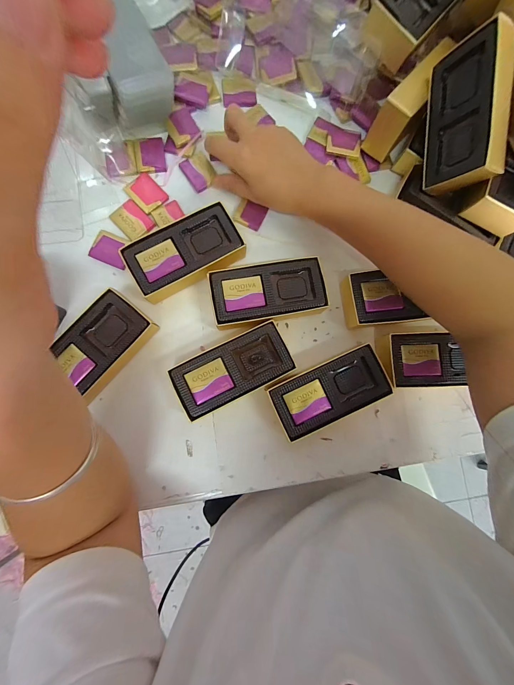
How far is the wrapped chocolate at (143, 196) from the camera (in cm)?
29.3
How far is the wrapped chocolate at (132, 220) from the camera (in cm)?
28.9
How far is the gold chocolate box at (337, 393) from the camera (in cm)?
27.2
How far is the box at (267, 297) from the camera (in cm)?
28.0
